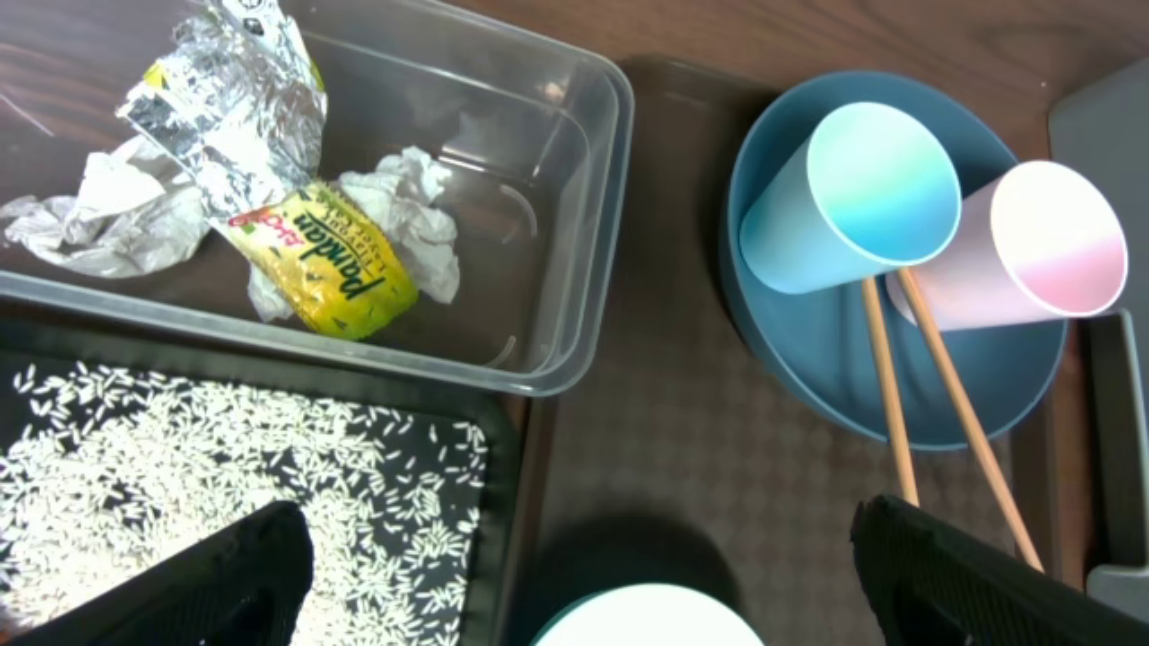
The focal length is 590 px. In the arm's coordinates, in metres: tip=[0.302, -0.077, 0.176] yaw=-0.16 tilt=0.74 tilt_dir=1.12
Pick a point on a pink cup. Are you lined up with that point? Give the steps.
Pink cup: at (1031, 266)
Going straight down, the gripper lands at: (474, 491)
Error right in the image ~ 0.272 m
Error up in the image ~ 0.114 m
Image right, in the arm's axes = (cos(yaw), sin(yaw)) = (cos(-0.16), sin(-0.16)) = (0.987, -0.159)
Image up, in the arm's axes = (-sin(yaw), cos(yaw)) = (0.159, 0.987)
Move = error right * image right + error up * image up = 0.272 * (0.987, -0.159) + 0.114 * (0.159, 0.987) = (0.287, 0.069) m
Target = tip + move = (0.302, -0.077) + (0.287, 0.069) = (0.589, -0.008) m
Distance to move = sqrt(0.287**2 + 0.069**2) = 0.295 m
Lined up (within 0.02 m)? 0.295 >= 0.02, so no
